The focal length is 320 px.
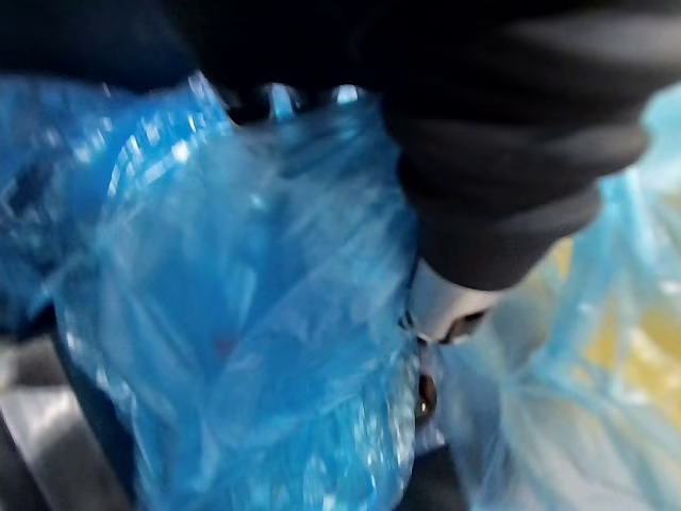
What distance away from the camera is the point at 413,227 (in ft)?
0.258

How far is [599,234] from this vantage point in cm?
12.4

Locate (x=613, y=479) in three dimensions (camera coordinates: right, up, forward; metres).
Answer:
(0.089, -0.073, 0.109)

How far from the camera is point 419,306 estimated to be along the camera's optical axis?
0.078 meters

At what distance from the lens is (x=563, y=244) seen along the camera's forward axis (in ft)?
0.408

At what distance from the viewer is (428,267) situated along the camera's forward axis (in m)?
0.068

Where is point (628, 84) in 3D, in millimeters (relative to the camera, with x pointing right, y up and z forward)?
(31, 20, 36)

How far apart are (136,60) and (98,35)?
0.018 meters

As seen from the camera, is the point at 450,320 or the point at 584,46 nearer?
the point at 584,46

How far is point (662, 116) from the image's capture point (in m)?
0.125

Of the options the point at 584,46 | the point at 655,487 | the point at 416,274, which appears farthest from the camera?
the point at 655,487

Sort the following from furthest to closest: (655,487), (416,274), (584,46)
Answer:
(655,487) → (416,274) → (584,46)

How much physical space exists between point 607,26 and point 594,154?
0.049 ft

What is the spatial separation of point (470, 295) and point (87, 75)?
0.529 ft

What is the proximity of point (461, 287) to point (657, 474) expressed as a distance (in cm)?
11.4

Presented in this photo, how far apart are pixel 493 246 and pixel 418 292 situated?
2.4 centimetres

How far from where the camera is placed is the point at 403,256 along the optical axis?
0.081m

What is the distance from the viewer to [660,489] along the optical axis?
4.17 inches

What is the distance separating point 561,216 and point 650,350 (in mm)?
116

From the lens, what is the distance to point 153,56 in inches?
5.69

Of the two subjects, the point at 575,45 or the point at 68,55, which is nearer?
the point at 575,45

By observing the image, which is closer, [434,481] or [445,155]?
[445,155]

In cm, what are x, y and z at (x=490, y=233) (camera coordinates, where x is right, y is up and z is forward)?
(2.3, 0.5, 5.4)
